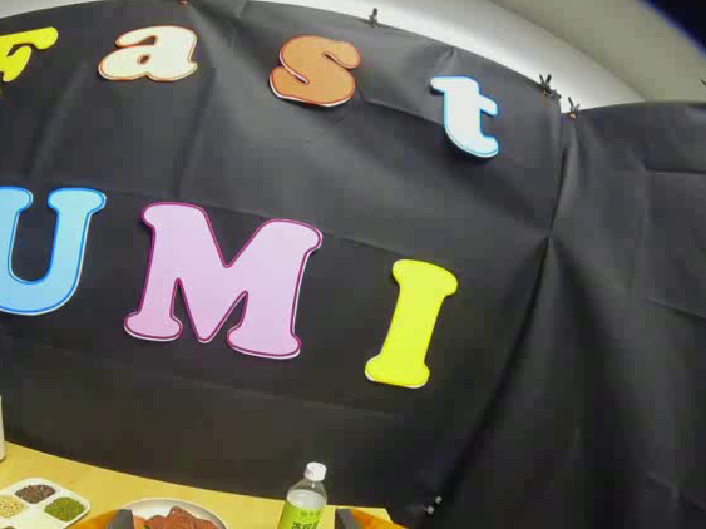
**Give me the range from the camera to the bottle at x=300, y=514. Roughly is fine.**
47 centimetres

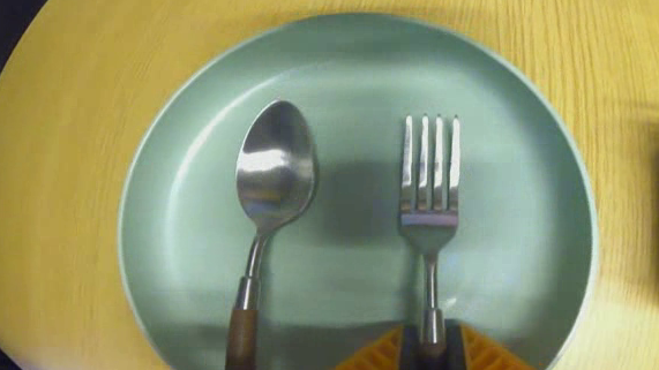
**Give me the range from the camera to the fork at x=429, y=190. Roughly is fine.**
15 centimetres

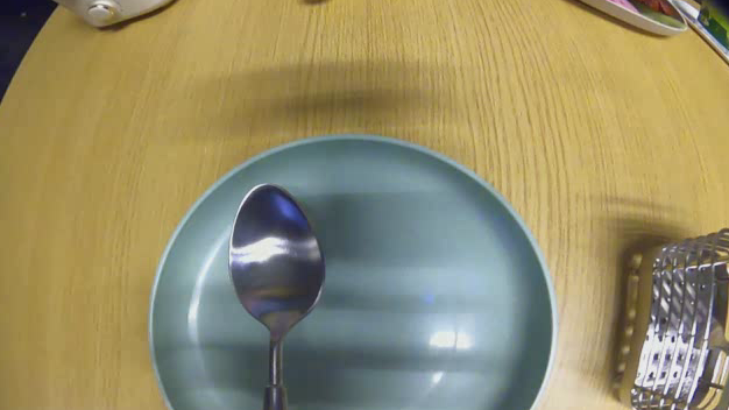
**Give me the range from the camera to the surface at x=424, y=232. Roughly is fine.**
19 centimetres

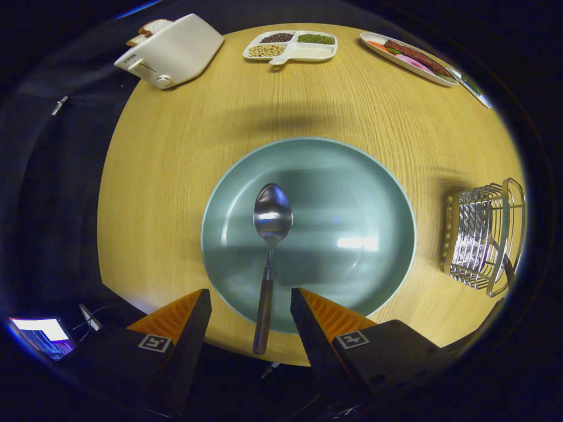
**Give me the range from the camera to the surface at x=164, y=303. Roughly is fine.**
23 centimetres

